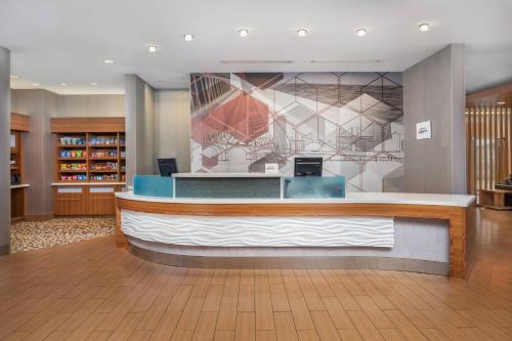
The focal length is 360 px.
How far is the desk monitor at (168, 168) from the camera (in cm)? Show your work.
Edges: (158, 167), (177, 167)
Actual size ~ 28.6 cm
Apparent size = 177 - 158 = 19 px
Depth = focal length * actual size / apparent size = 360 * 28.6 / 19 = 541.9 cm
